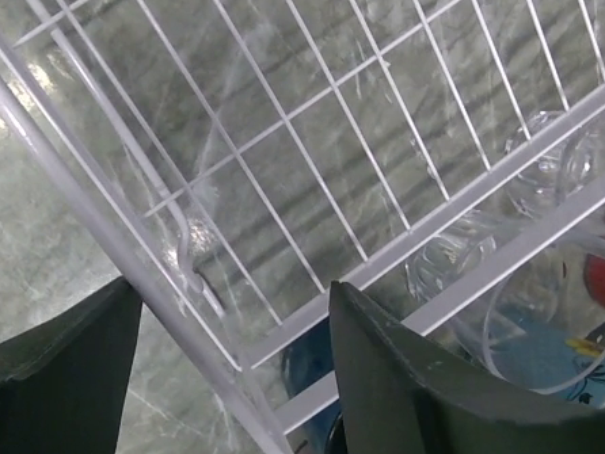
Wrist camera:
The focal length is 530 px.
Operator: The navy mug right of the gripper? (yes/no)
Robot: Yes.
Operator: Would the hand remain short of the navy mug following a 100 mm forward move along its axis? (yes/no)
Robot: No.
